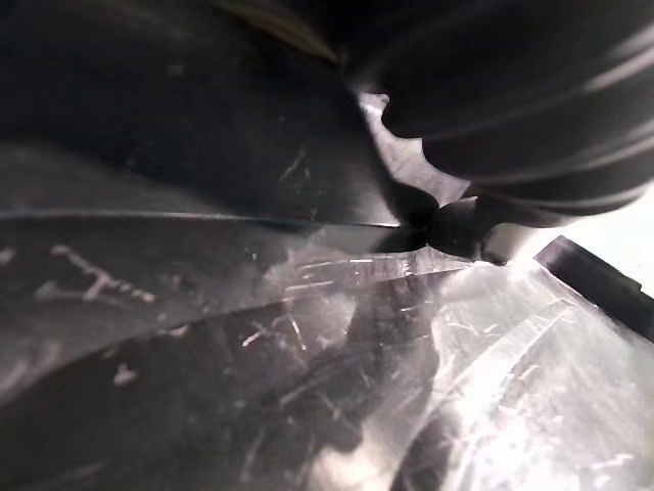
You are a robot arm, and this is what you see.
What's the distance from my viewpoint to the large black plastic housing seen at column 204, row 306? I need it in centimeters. about 14.4 cm
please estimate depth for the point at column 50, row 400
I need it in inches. about 3.8 in
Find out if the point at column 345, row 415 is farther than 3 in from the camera yes
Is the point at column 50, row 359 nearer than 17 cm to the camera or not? yes
